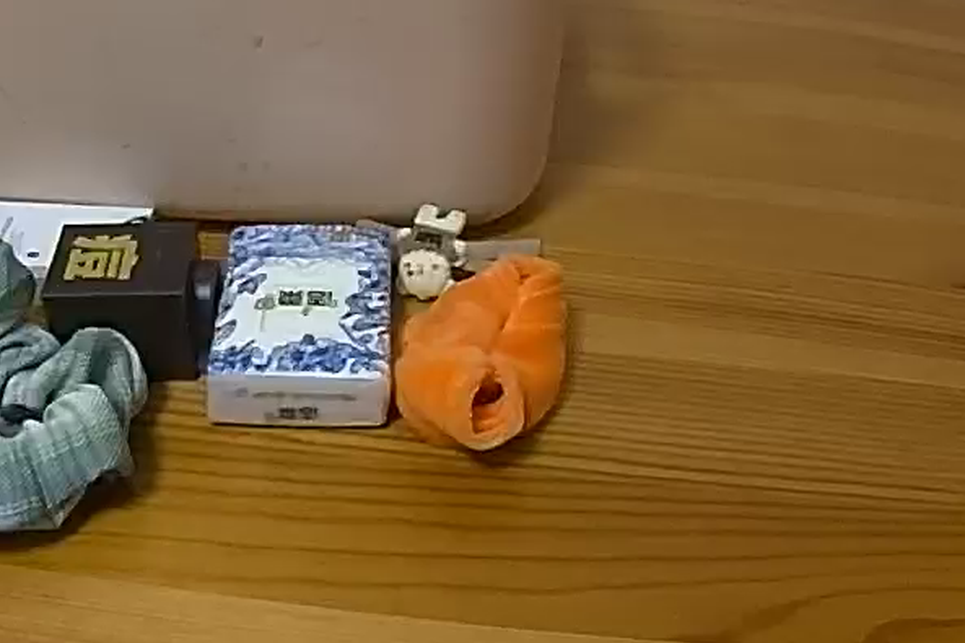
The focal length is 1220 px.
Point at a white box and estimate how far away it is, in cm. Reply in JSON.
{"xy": [303, 306], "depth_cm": 33.0}
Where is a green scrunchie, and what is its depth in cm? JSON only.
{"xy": [49, 401], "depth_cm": 30.8}
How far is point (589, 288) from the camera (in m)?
0.367
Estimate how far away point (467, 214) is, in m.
0.373
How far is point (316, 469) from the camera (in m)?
0.318
